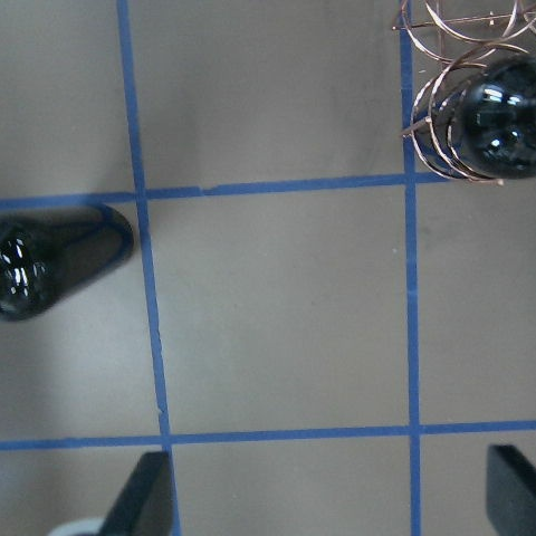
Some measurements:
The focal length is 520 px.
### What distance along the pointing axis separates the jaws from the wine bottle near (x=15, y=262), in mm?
161

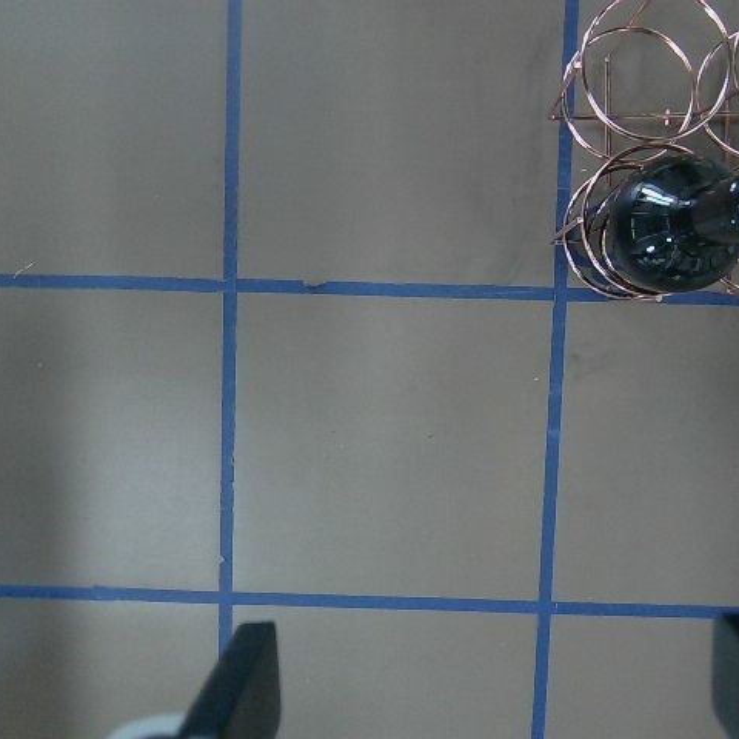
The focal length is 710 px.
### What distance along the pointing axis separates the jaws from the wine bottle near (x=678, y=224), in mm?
192

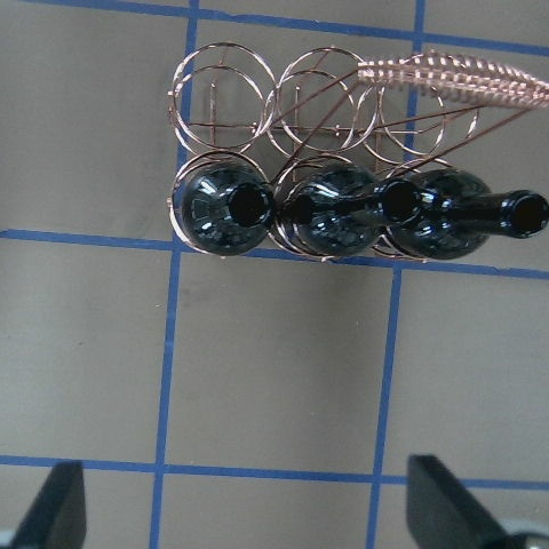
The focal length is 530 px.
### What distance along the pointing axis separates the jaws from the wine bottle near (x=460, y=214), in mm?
216

